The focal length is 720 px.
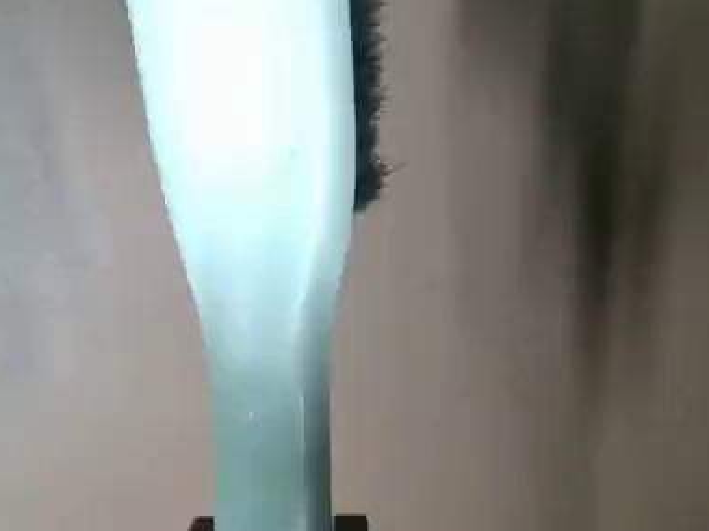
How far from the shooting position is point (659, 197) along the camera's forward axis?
273mm

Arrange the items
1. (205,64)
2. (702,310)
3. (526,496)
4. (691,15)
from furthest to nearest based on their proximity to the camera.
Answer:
(526,496) → (702,310) → (691,15) → (205,64)

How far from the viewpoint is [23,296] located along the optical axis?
0.948 feet

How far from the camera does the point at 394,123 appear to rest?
264 millimetres

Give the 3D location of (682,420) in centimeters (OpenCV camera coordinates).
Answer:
(13.8, 6.6, 30.6)

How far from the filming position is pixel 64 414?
30.8 centimetres

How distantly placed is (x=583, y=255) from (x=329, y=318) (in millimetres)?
178

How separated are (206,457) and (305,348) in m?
0.21

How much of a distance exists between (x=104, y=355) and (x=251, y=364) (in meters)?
0.20

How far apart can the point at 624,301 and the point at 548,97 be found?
0.286ft

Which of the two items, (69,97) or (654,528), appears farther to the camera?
(654,528)

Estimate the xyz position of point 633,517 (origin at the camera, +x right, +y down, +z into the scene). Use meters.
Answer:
(0.126, 0.113, 0.323)

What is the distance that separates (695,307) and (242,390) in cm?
22.5

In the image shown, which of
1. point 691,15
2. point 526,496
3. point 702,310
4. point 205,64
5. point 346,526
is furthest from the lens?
point 526,496

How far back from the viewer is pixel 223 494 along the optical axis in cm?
12.8

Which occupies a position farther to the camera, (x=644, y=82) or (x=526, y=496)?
(x=526, y=496)

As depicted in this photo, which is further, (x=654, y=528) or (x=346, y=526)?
(x=654, y=528)

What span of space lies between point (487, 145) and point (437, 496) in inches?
6.17

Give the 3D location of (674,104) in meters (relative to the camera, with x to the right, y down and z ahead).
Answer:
(0.114, -0.057, 0.262)

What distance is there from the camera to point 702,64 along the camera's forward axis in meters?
0.26

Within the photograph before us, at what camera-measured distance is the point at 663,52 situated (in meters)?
0.26

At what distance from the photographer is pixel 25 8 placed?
25.2 cm

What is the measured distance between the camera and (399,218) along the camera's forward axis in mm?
276
